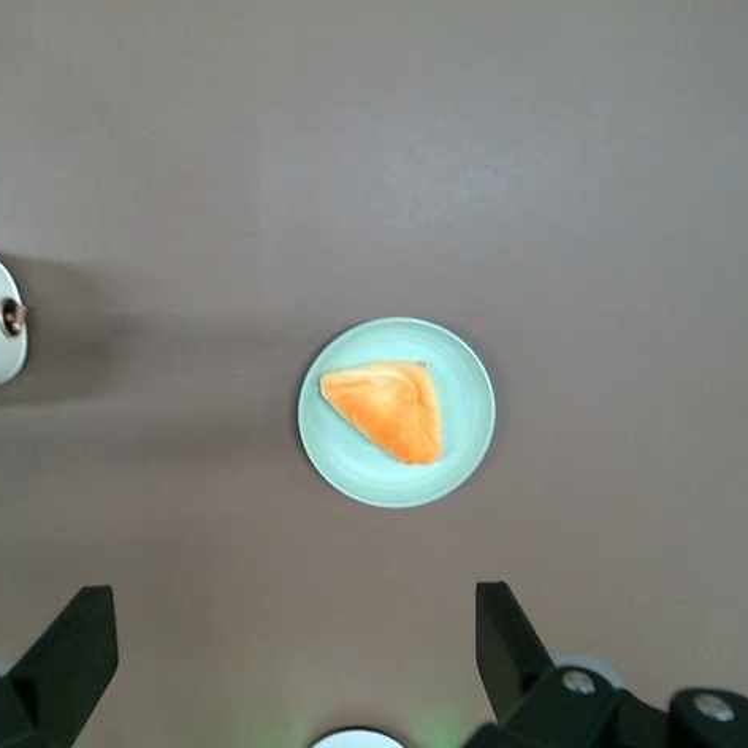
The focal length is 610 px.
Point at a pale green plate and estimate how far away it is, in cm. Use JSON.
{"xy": [349, 461], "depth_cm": 64.3}
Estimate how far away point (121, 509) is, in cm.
66.1
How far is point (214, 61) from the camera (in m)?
0.575
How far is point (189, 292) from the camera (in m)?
0.616
